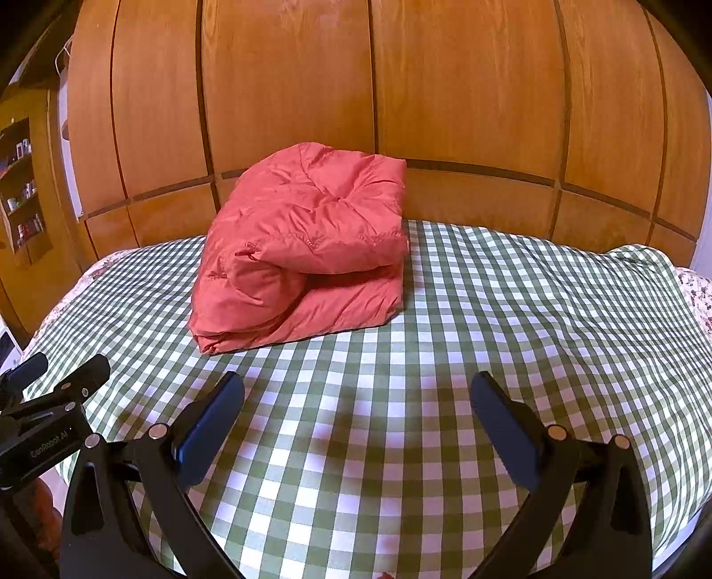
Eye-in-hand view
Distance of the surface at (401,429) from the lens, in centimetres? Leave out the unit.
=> 20.9
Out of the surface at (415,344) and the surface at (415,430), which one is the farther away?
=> surface at (415,344)
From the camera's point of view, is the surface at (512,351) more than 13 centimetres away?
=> yes
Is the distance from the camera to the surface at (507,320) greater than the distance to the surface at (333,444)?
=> yes
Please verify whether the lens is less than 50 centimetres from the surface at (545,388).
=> yes
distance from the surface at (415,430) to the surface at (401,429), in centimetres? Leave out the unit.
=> 1.2
